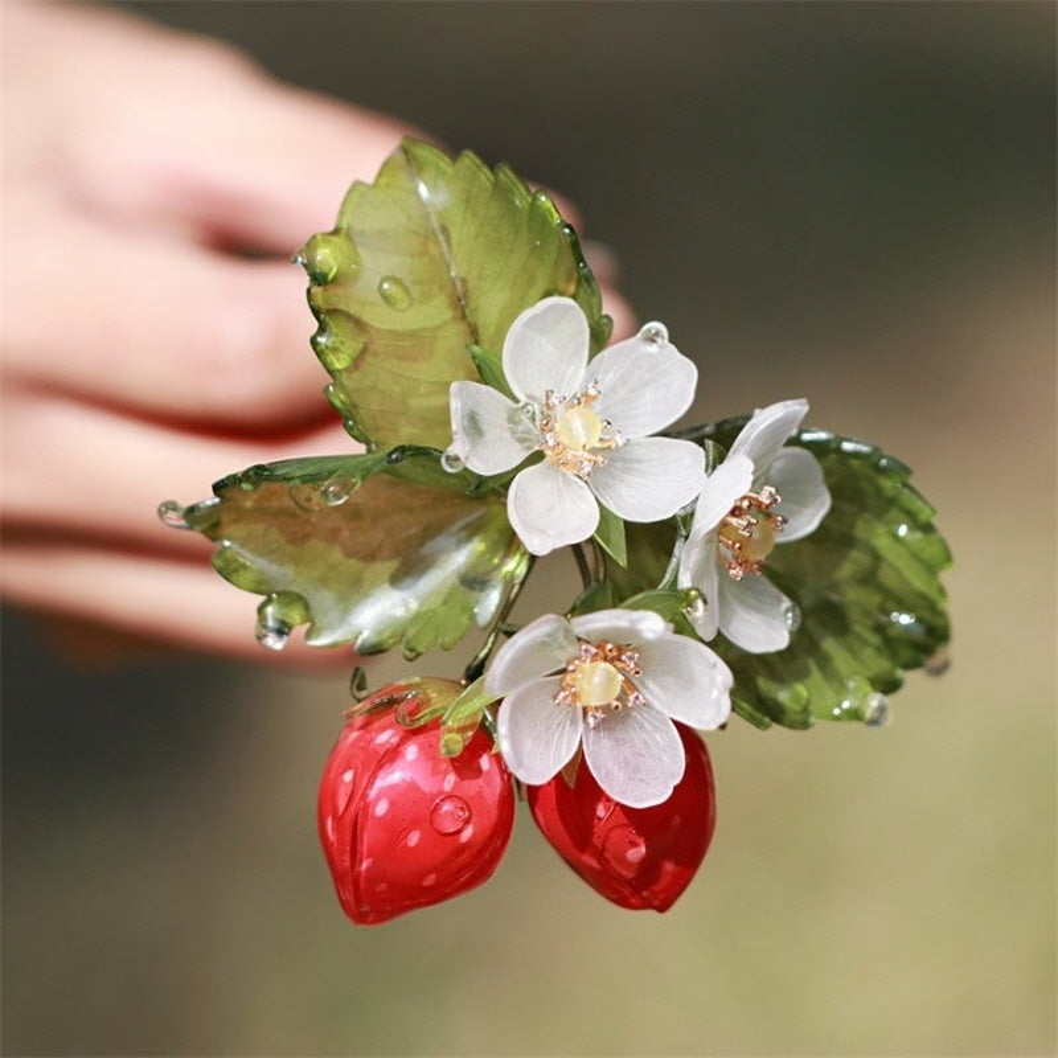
The image puts the green stem at pixel (496, 628) at a depth of 7 inches.
The actual length of the green leaf at pixel (360, 552) is close to 1 inch.
The camera sees the flower petal at pixel (650, 478) at a depth of 7 inches.
The real-world width of the light green leaf at pixel (832, 590) is close to 1 inch.
